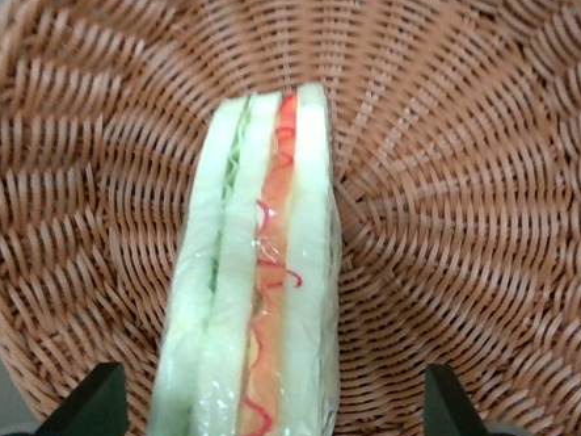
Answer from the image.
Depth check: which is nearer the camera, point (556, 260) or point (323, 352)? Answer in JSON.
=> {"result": "point (323, 352)"}
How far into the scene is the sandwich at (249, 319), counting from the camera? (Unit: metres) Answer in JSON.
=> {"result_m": 0.155}
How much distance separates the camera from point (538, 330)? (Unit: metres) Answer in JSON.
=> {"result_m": 0.227}
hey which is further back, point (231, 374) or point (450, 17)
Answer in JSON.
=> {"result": "point (450, 17)"}
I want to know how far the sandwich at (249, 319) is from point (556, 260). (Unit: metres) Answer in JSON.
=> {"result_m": 0.149}
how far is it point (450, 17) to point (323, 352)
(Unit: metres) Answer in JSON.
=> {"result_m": 0.149}
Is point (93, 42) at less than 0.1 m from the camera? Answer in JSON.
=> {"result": false}
